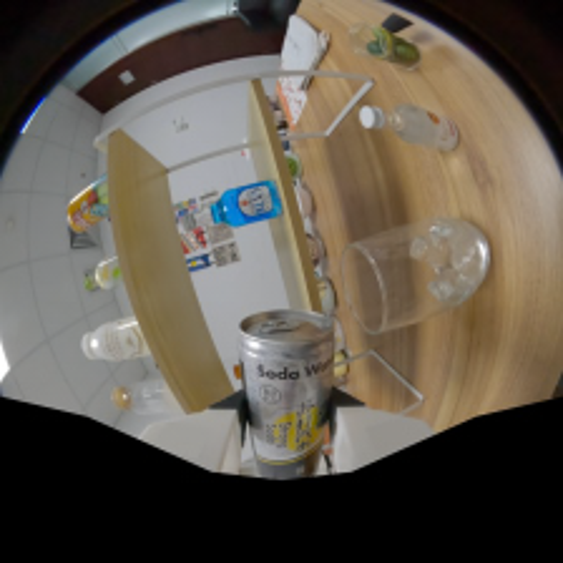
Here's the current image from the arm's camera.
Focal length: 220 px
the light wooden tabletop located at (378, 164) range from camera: 25 cm
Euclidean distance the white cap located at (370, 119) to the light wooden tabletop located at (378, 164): 17 cm
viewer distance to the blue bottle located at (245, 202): 19 cm
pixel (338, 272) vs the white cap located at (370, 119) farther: pixel (338, 272)
